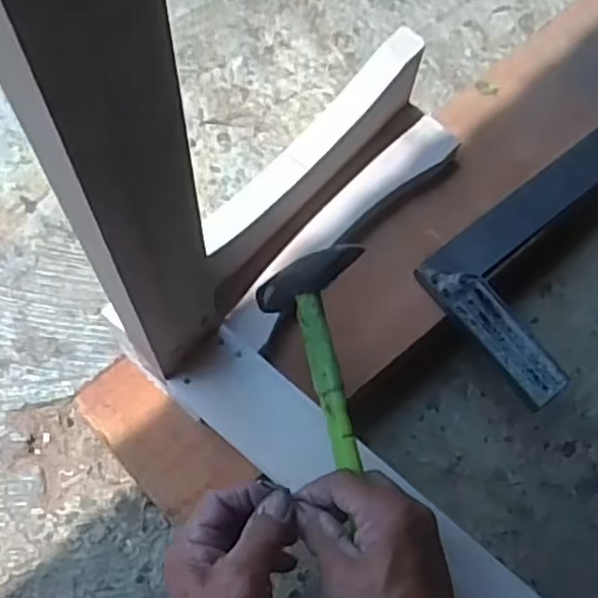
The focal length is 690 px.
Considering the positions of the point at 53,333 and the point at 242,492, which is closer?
the point at 242,492

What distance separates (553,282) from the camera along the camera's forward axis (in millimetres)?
677

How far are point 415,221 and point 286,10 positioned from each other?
30.7 centimetres

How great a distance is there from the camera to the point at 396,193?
62.3 centimetres

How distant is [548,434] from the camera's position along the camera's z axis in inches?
24.15

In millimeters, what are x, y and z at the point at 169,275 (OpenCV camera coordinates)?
(-72, -9, 396)

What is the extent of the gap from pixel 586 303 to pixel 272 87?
0.38m

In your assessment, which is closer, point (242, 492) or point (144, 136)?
point (144, 136)

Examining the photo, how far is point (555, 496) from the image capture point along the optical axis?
590 mm

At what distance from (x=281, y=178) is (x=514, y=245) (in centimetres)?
21.3

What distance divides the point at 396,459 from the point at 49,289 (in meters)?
0.35

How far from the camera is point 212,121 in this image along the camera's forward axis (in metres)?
0.74

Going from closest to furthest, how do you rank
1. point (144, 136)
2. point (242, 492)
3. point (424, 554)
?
1. point (144, 136)
2. point (424, 554)
3. point (242, 492)

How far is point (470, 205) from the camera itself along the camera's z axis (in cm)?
62.4

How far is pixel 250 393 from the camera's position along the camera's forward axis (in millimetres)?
511

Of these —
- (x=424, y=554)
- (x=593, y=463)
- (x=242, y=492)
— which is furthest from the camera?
(x=593, y=463)

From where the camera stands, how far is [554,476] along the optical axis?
1.959 feet

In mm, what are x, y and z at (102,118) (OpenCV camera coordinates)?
(-72, -62, 274)

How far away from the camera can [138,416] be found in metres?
0.53

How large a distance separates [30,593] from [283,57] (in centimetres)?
57.2

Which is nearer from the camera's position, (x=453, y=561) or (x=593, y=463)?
(x=453, y=561)

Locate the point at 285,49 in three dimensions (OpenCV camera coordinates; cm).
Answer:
(-1.2, -24.3, 77.4)

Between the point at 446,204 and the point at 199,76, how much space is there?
0.29 m
